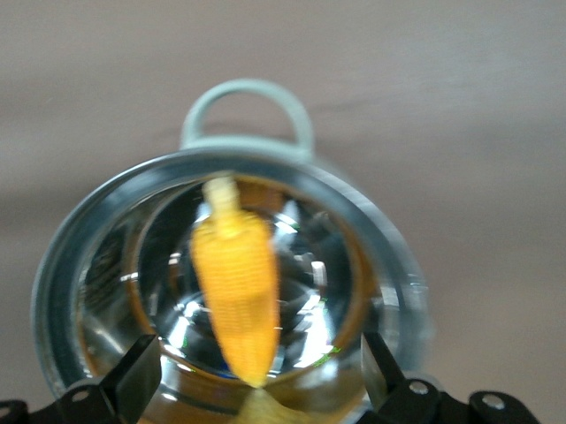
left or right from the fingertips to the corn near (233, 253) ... left
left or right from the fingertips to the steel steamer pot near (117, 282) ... left
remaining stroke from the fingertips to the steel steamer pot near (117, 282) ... 9.6 centimetres
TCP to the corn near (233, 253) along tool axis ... 7.2 centimetres
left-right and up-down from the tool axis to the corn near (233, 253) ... left: 2.4 centimetres; up: 2.4 centimetres
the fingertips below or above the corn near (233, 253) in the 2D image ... below
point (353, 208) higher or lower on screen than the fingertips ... higher
